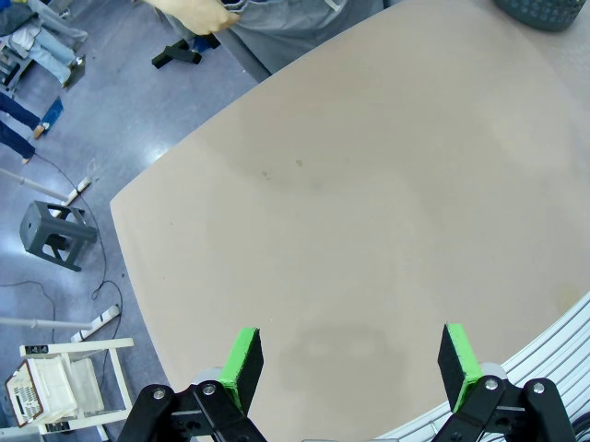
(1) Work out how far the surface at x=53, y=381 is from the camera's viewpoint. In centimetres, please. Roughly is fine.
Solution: 106 centimetres
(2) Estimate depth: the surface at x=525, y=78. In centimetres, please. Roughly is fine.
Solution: 41 centimetres
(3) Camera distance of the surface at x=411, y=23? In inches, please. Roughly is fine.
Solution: 19 inches
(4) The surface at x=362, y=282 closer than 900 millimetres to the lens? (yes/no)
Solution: Yes
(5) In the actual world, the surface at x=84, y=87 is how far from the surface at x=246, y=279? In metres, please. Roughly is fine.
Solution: 2.80 metres
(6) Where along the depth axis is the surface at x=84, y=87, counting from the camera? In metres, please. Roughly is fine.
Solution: 2.28 metres
